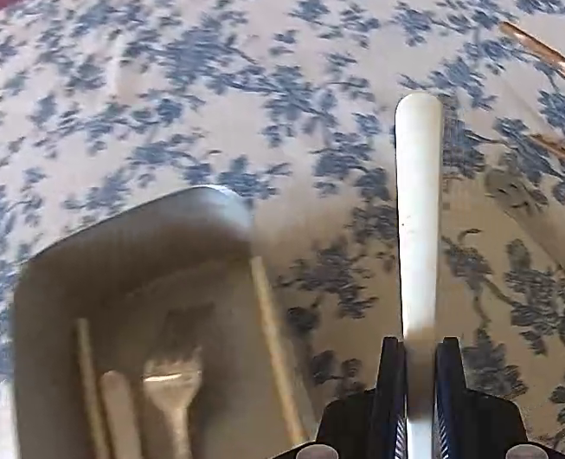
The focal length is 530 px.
Input: How far into the scene is the tray @ (120, 240), counting from the camera? Reply in plain English.
Output: 245 mm.
Input: How far into the scene is the white fork @ (420, 240), counting from the camera? Reply in plain English.
Output: 123 mm.
Input: How far into the scene is pixel (279, 107), counting from the camera? Reply in plain English.
Output: 333 mm.
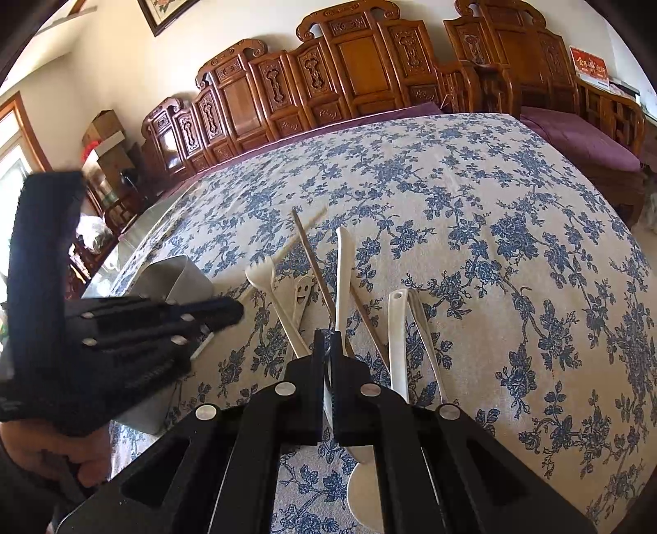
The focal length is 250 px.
Input: How far into the scene is pixel (125, 231), counting from the camera? Reply in plain English.
Output: 1275 mm.
Input: How far into the scene is the smiley-face utensil @ (304, 290), counting from the camera? Reply in plain English.
Output: 240 mm.
Input: How far into the scene is the white spoon @ (343, 271), counting from the camera? Reply in plain English.
Output: 160 mm.
